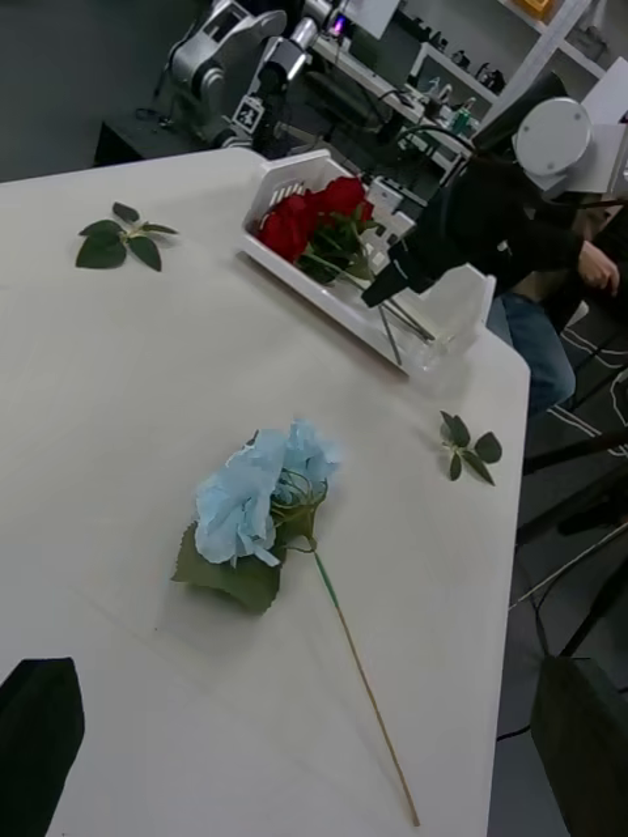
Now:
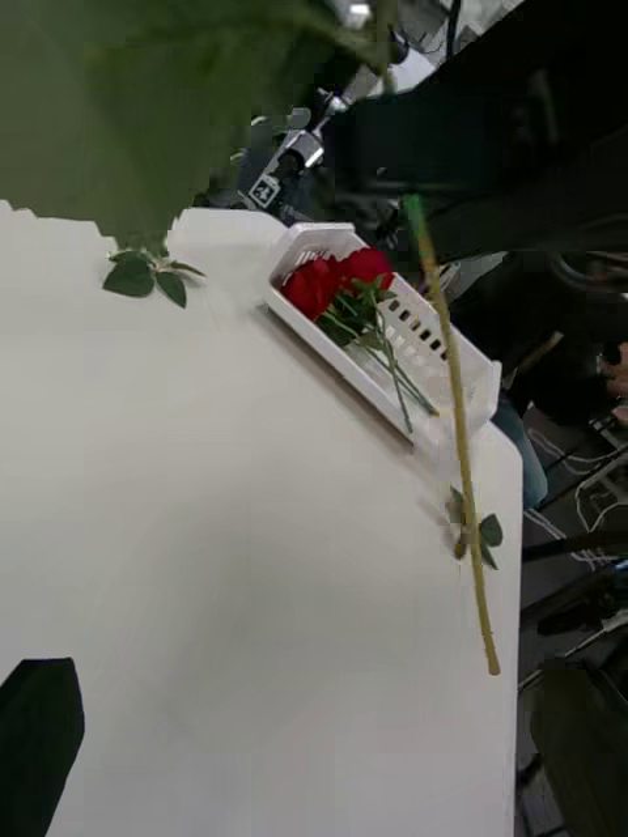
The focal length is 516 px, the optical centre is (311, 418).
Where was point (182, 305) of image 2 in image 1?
[157, 268]
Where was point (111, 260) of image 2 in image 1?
[81, 235]
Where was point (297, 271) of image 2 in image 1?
[273, 212]
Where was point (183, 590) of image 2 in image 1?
[177, 544]
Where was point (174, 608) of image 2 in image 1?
[170, 561]
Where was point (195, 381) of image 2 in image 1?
[176, 345]
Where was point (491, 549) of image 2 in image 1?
[488, 467]
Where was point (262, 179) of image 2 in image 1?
[244, 102]
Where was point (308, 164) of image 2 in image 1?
[290, 75]
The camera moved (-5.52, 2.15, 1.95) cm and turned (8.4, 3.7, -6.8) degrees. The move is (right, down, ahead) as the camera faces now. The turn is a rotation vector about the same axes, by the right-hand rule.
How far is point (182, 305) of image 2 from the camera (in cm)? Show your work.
Match in image 1: (157, 268)
Lens distortion: small
Corrected for the turn = (157, 268) rotated by (-8.4, -3.7, 6.8) degrees = (140, 326)
Shift in x = 140 - 182 = -42 px
Pixels from centre = 140 - 311 = -171 px
Depth = (focal length * move right - pixels from centre * move ahead) / shift = (516 * (-5.52) - (-171) * 1.95) / (-42) = (-2848.32 - (-333.45)) / (-42) = -2514.87 / (-42) = 59.9 cm
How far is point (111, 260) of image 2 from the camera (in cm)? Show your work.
Match in image 1: (81, 235)
Lens distortion: small
Corrected for the turn = (81, 235) rotated by (-8.4, -3.7, 6.8) degrees = (70, 285)
Shift in x = 70 - 111 = -41 px
Pixels from centre = 70 - 311 = -241 px
Depth = (focal length * move right - pixels from centre * move ahead) / shift = (516 * (-5.52) - (-241) * 1.95) / (-41) = (-2848.32 - (-469.95)) / (-41) = -2378.37 / (-41) = 58.0 cm
